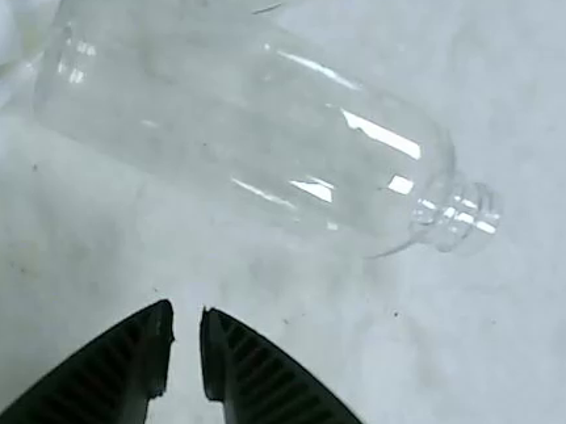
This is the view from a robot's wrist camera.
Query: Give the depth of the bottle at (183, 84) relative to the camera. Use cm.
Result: around 16.9 cm
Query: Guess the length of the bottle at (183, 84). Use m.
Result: around 0.149 m
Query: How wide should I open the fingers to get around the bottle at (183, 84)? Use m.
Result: around 0.055 m
